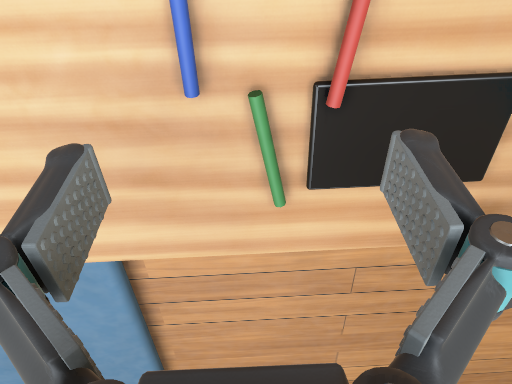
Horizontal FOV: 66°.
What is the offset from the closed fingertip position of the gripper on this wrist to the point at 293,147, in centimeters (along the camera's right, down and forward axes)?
(3.8, -3.1, 21.8)

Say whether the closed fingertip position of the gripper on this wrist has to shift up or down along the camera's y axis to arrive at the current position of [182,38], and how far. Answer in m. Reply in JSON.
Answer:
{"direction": "up", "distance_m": 0.098}

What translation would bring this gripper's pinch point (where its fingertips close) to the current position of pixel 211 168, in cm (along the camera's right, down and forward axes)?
(-3.7, -1.3, 22.9)

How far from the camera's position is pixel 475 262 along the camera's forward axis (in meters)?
0.087

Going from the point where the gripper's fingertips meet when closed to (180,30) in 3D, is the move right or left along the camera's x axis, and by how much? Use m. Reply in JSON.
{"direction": "left", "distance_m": 0.048}

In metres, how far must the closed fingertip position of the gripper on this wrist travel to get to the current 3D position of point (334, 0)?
0.195

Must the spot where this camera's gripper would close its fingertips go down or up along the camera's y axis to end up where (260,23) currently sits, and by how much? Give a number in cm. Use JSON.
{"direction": "up", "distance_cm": 11.1}

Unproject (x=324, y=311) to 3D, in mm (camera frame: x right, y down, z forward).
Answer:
(235, 409, 1357)

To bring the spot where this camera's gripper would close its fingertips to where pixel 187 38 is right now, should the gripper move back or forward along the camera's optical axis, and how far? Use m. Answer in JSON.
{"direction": "forward", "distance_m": 0.141}

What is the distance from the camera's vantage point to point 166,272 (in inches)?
46.68

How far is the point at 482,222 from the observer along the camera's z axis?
0.309 feet

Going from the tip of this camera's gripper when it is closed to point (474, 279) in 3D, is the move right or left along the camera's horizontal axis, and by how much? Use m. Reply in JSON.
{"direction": "right", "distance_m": 0.050}

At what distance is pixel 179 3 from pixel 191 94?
65mm

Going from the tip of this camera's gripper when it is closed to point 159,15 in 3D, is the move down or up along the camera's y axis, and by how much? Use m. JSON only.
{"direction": "up", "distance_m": 0.114}

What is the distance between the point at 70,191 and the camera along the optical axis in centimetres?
11.3

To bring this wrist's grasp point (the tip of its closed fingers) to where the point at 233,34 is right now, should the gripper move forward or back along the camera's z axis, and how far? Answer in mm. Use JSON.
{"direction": "forward", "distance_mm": 151}

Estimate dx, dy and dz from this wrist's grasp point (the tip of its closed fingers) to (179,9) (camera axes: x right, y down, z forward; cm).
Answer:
(-4.7, -11.2, 12.8)

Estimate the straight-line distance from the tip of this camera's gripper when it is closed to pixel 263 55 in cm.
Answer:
18.8
